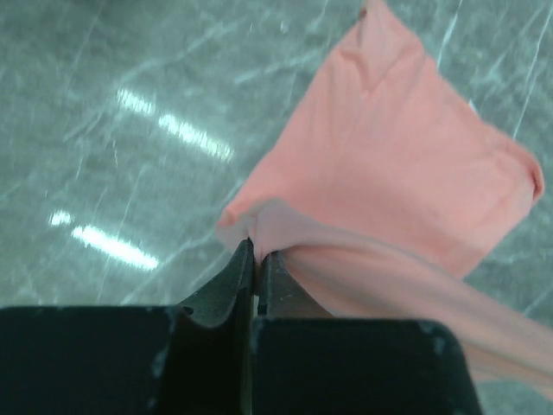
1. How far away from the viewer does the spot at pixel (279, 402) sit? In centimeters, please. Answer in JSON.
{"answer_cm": 3}
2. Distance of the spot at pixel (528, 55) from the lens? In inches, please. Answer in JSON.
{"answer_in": 13}
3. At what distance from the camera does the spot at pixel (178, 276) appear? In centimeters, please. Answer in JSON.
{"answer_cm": 30}
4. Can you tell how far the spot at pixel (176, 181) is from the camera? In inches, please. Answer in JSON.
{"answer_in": 12}
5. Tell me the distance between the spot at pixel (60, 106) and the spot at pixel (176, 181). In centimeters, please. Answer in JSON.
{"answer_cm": 11}
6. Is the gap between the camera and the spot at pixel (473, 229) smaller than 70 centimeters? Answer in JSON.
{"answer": true}
